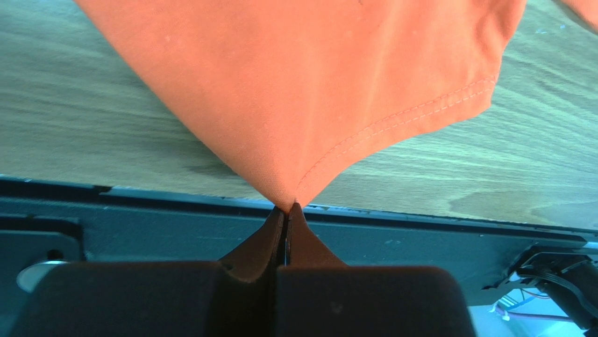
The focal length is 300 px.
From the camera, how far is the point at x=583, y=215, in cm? roughly 31.5cm
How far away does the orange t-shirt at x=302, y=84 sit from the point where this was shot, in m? roughly 0.131m
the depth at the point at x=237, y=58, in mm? roughly 118mm
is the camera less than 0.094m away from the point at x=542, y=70 no
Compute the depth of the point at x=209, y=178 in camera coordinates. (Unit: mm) roughly 159mm
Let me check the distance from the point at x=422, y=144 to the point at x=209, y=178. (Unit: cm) roughly 12.7cm
